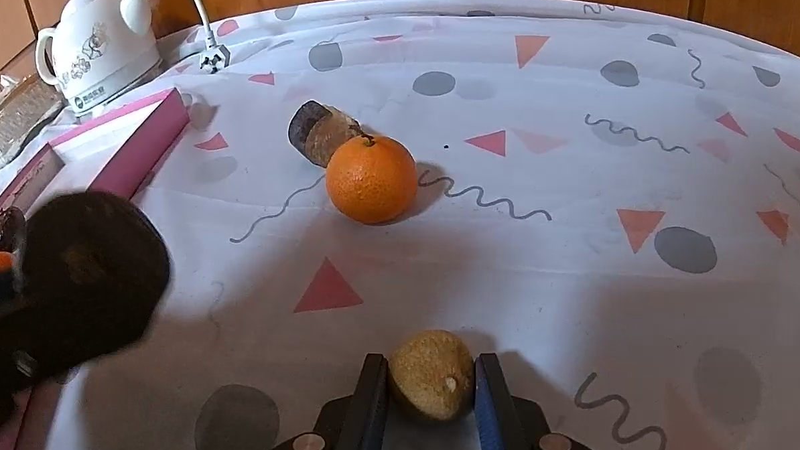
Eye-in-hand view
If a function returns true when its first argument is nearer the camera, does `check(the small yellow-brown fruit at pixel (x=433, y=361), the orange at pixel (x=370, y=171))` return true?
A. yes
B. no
A. yes
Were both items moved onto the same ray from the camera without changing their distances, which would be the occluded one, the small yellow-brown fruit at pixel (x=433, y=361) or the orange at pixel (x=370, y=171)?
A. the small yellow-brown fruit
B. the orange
B. the orange
